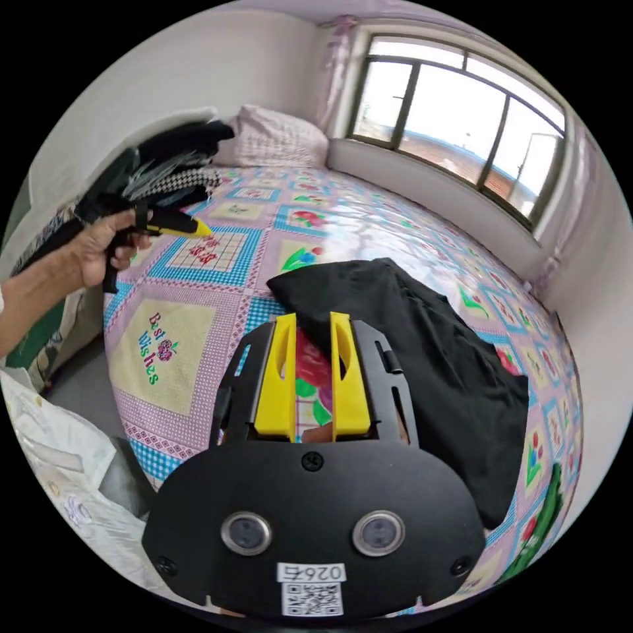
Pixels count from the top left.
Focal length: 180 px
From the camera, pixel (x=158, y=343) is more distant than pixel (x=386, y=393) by 16.9 centimetres.
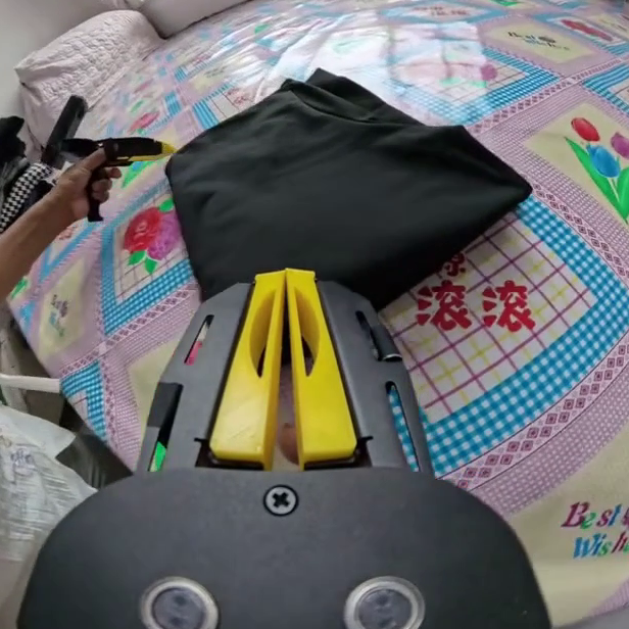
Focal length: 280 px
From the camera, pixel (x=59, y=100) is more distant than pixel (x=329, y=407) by 87.9 centimetres.
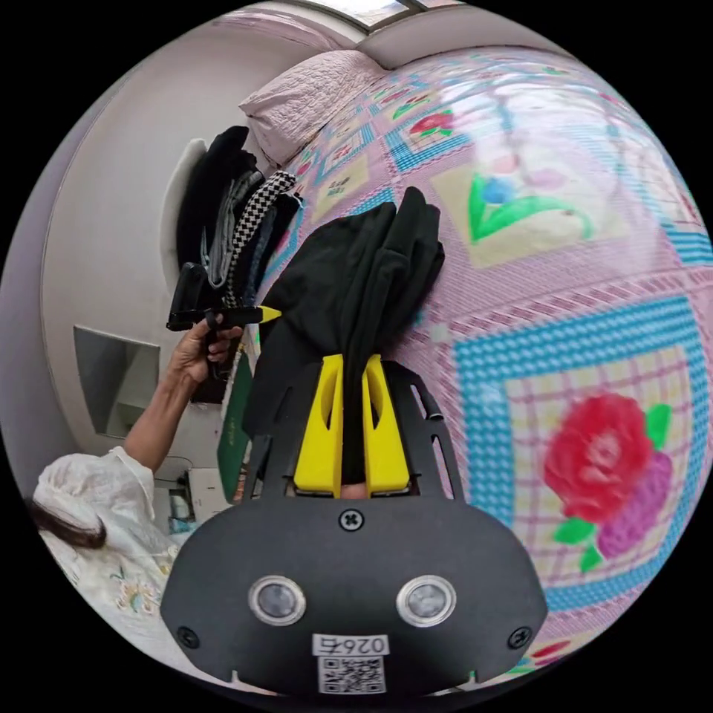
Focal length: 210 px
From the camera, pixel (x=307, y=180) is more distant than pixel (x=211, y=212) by 17.3 centimetres.
